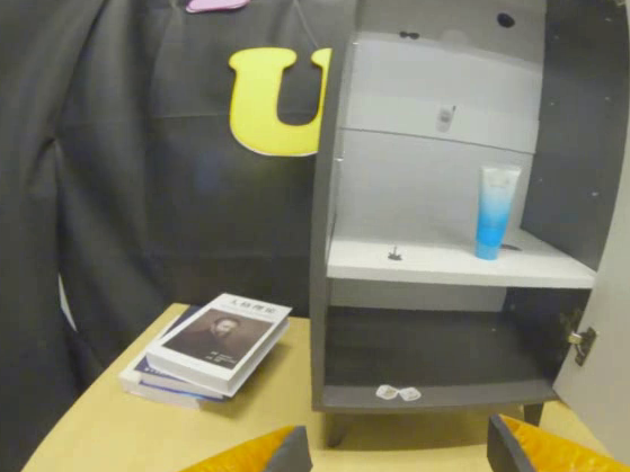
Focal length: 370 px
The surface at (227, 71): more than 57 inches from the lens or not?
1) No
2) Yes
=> 1
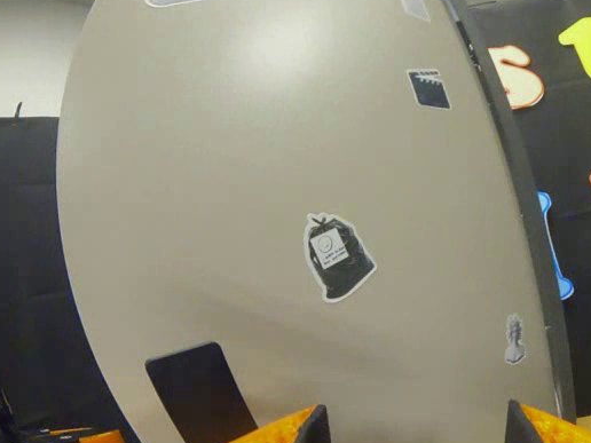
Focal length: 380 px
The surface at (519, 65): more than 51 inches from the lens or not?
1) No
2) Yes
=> 1
